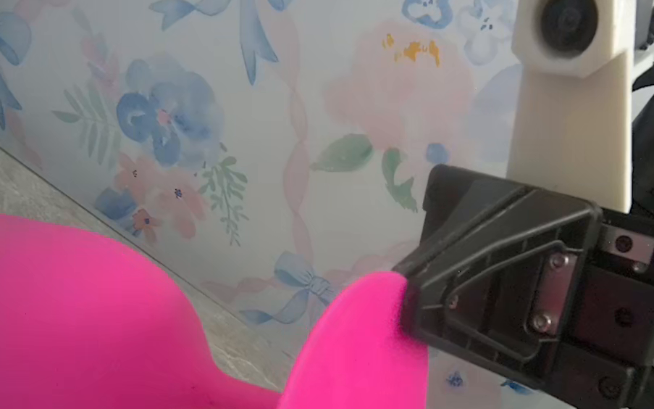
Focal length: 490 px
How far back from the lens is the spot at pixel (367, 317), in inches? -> 4.4
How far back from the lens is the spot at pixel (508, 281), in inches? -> 6.5
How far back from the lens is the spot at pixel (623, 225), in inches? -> 6.7
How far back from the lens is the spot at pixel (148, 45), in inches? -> 27.8
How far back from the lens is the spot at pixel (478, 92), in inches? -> 23.7
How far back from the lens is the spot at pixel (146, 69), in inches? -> 28.2
